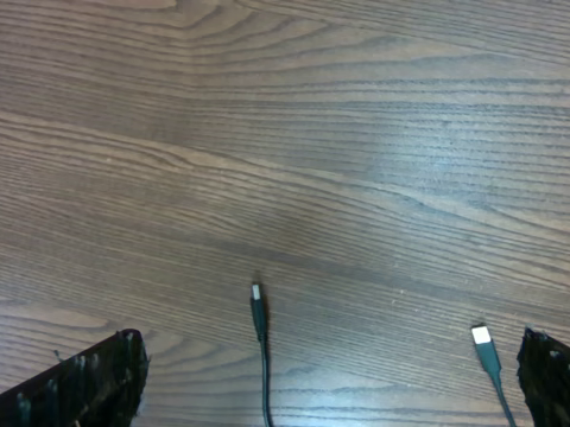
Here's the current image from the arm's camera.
Project the fingertip-to-dark plug @ (257, 295) vector onto the approach axis: how long is it in centimeters? About 18.9cm
